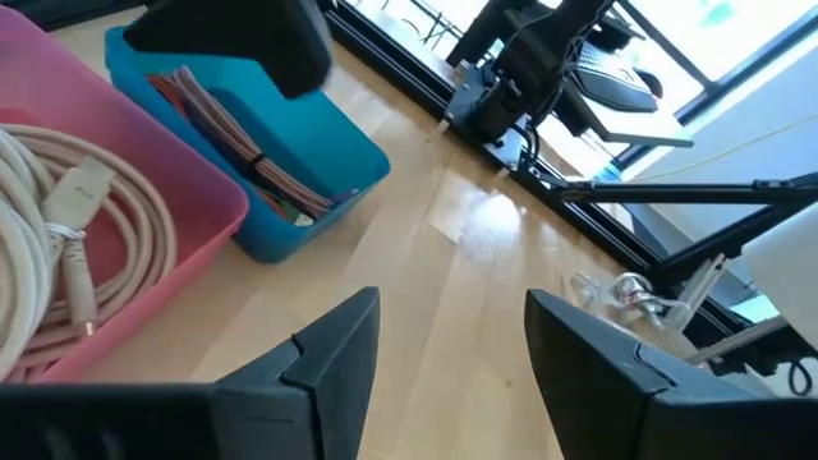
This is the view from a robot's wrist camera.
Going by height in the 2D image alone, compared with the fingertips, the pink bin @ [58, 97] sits higher.
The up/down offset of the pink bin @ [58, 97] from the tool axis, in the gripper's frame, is 4.8 centimetres up.
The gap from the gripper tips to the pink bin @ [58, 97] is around 30.2 centimetres.
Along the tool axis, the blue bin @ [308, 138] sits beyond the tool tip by 29.8 centimetres.
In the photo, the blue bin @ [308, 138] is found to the left of the gripper.
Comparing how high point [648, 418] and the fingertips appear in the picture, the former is lower.
